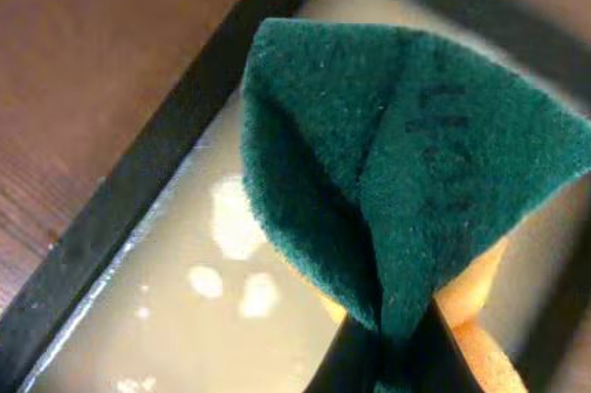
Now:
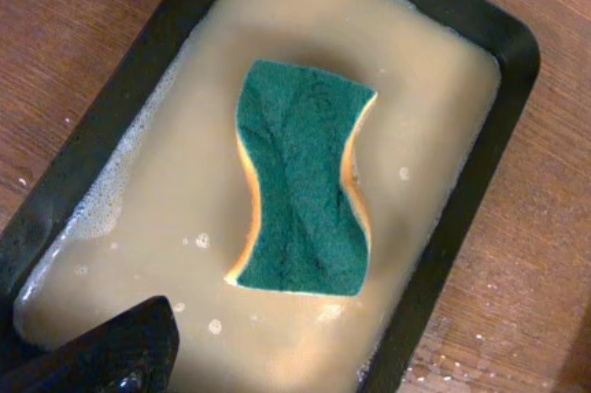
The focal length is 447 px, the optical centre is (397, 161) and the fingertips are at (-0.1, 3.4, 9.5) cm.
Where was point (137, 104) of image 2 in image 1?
[171, 166]
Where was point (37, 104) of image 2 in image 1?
[73, 160]
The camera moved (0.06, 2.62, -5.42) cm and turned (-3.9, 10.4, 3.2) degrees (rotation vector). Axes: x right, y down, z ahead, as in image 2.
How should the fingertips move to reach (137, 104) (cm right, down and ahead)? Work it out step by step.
Same point in image 1: (171, 166)
Lens distortion: small
Without the rotation = (171, 166) rotated by (3.9, -10.4, -3.2) degrees = (57, 151)
Shift in x = 57 - 137 = -80 px
Pixels from centre = 57 - 397 = -340 px
Depth = (focal length * move right - pixels from centre * move ahead) / shift = (447 * 0.06 - (-340) * (-5.42)) / (-80) = (26.82 - 1842.8) / (-80) = -1815.98 / (-80) = 22.7 cm
Right of the camera ≈ -13.4 cm
Down from the camera ≈ -2.9 cm
From the fingertips = (right, down, depth) - fingertips = (-13.4, -2.9, 22.7) - (-0.1, 3.4, 9.5) = (-13.3, -6.3, 13.2) cm
Would the fingertips close on that exact spot? no
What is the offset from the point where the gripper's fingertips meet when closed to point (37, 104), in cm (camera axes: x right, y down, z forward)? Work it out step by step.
Same point in image 1: (73, 160)
Lens distortion: small
Without the rotation = (73, 160) rotated by (3.9, -10.4, -3.2) degrees = (-72, 150)
Shift in x = -72 - 37 = -109 px
Pixels from centre = -72 - 397 = -469 px
Depth = (focal length * move right - pixels from centre * move ahead) / shift = (447 * 0.06 - (-469) * (-5.42)) / (-109) = (26.82 - 2541.98) / (-109) = -2515.16 / (-109) = 23.1 cm
Right of the camera ≈ -18.9 cm
Down from the camera ≈ -3.0 cm
From the fingertips = (right, down, depth) - fingertips = (-18.9, -3.0, 23.1) - (-0.1, 3.4, 9.5) = (-18.8, -6.4, 13.6) cm
Would the fingertips close on that exact spot? no
